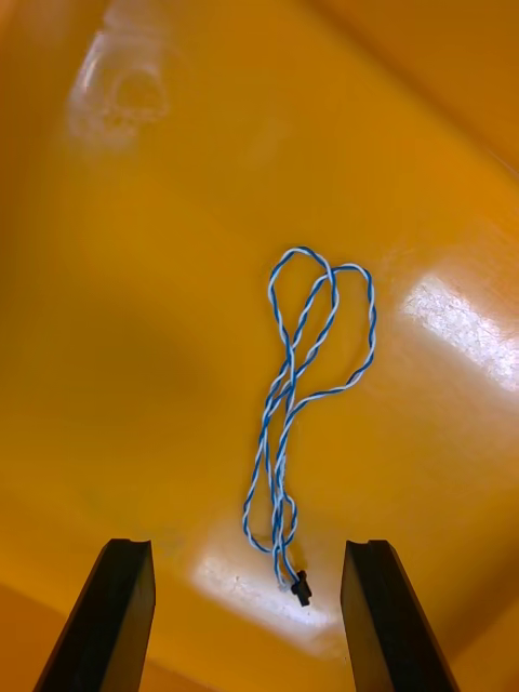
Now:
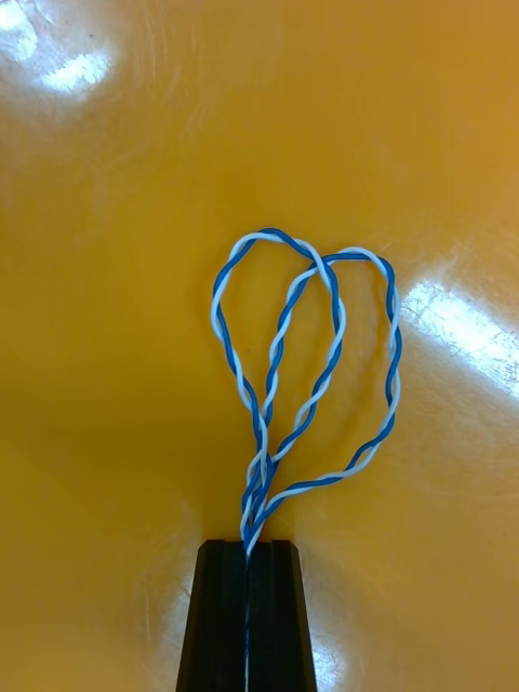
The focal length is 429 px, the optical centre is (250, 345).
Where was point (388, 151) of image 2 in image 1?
[347, 200]
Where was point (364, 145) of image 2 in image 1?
[334, 197]
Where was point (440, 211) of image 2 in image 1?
[377, 232]
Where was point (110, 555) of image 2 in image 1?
[186, 432]
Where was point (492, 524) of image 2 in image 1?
[413, 416]
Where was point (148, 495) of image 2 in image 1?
[210, 395]
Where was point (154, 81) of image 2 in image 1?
[221, 163]
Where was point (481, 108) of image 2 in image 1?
[398, 177]
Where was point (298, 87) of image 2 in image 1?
[298, 166]
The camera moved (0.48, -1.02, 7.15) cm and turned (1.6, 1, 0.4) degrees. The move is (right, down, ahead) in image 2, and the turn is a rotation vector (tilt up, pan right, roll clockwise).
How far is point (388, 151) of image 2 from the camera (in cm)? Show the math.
Match in image 1: (347, 200)
Lens distortion: small
With the camera's turn undone = (347, 200) rotated by (-1.6, -1, -0.4) degrees = (337, 213)
Shift in y = 213 - 151 = 62 px
Pixels from centre = 213 - 345 = -132 px
Depth = (focal length * move down - pixels from centre * move ahead) / shift = (429 * (-1.02) - (-132) * 7.15) / 62 = (-437.58 - (-943.8)) / 62 = 506.22 / 62 = 8.2 cm
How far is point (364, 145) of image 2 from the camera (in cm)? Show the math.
Match in image 1: (334, 197)
Lens distortion: small
With the camera's turn undone = (334, 197) rotated by (-1.6, -1, -0.4) degrees = (325, 210)
Shift in y = 210 - 145 = 65 px
Pixels from centre = 210 - 345 = -135 px
Depth = (focal length * move down - pixels from centre * move ahead) / shift = (429 * (-1.02) - (-135) * 7.15) / 65 = (-437.58 - (-965.25)) / 65 = 527.67 / 65 = 8.1 cm
